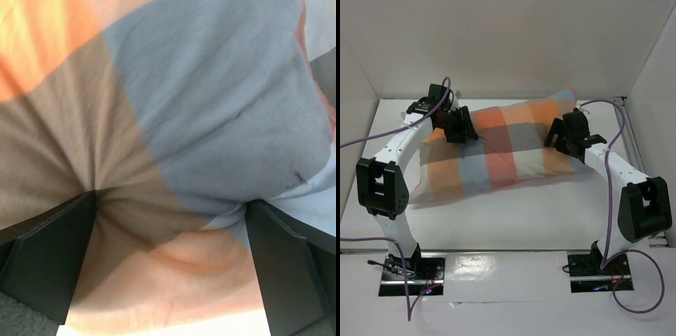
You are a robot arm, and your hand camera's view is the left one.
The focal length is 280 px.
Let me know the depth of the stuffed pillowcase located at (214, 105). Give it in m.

0.127 metres.

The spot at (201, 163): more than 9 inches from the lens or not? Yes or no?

No.

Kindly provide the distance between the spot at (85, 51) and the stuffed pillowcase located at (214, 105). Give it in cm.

6.6 centimetres.

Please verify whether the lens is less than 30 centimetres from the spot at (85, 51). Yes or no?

Yes.

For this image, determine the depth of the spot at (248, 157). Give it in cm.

12.8 centimetres.

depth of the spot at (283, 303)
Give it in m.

0.093 metres.

